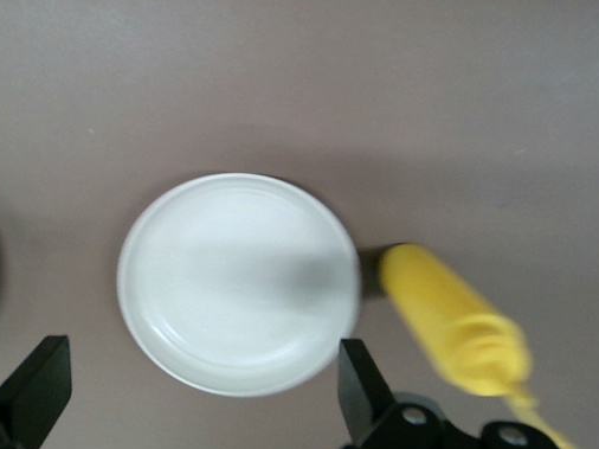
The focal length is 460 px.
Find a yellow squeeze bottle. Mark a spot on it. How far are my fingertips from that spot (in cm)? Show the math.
Where the fingertips would meet: pixel (209, 348), depth ~ 16.4 cm
Yellow squeeze bottle: pixel (475, 346), depth ~ 25.8 cm
Ahead = object depth - fingertip depth = 25.8 - 16.4 = 9.4 cm
Right of the fingertips ~ 14.5 cm
Down from the fingertips ~ 3.4 cm
Distance = sqrt(ahead**2 + right**2 + down**2) = sqrt(9.4**2 + 14.5**2 + 3.4**2) = 17.6 cm
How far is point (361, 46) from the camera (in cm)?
36.1
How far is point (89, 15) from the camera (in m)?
0.363
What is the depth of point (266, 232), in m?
0.384
